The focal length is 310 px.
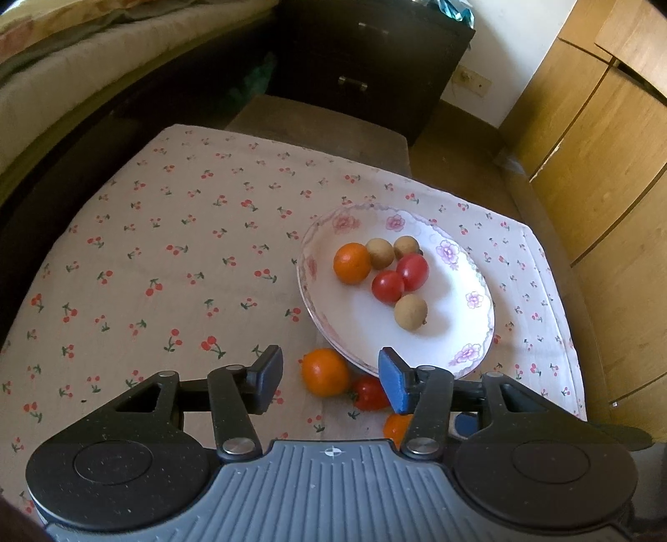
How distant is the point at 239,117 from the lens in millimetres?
401

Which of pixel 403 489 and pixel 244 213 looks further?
pixel 244 213

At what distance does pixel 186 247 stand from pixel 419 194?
0.948 ft

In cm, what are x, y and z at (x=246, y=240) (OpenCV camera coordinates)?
(-7.8, -3.9, 27.4)

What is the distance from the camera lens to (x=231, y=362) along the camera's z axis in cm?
20.8

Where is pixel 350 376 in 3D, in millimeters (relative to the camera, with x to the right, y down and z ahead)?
(12, 63, 205)

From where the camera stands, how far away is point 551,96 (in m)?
0.826

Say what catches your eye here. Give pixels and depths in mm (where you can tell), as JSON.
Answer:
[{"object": "white flowered plate", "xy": [471, 329], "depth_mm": 261}, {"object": "cloth-covered table", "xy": [167, 267], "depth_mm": 230}, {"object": "low stool", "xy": [325, 129], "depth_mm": 437}, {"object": "wooden cabinet", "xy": [605, 146]}, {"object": "tomato", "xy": [370, 393], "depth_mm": 202}, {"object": "dark dresser", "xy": [367, 63], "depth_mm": 771}]

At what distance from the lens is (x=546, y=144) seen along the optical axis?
870 millimetres

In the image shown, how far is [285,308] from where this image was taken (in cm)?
24.5

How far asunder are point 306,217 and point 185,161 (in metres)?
0.160

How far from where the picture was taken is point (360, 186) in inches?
14.38

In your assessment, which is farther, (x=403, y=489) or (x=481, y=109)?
(x=481, y=109)

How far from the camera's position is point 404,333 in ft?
0.846

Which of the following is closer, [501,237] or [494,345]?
[494,345]

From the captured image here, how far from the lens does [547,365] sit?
289 millimetres

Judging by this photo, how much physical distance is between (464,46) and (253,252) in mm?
912

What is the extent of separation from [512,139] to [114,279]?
1446 mm
